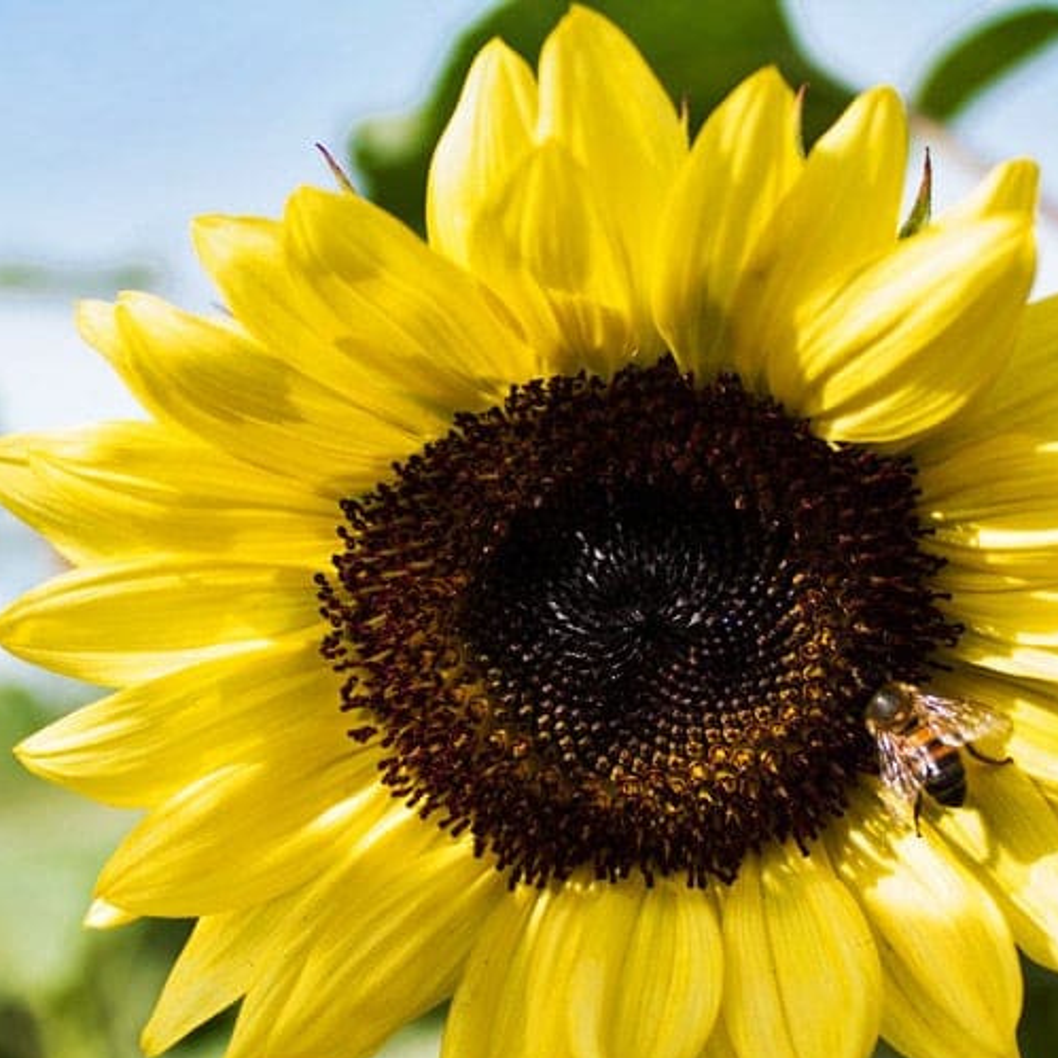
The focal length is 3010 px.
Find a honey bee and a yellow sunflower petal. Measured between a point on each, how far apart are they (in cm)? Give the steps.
Honey bee: at (927, 743), depth ≈ 27.7 cm
Yellow sunflower petal: at (151, 495), depth ≈ 28.4 cm
Offset across the image ≈ 7.6 cm
Depth offset = 28.4 - 27.7 = 0.7 cm
Straight-line distance = √(offset across the image² + depth offset²) = √(7.6² + 0.7²) = 7.6 cm
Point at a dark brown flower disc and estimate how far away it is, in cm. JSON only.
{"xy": [630, 622], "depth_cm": 30.8}
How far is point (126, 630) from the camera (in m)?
0.290
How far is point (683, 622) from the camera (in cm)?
30.5
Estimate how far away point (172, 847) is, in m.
0.285
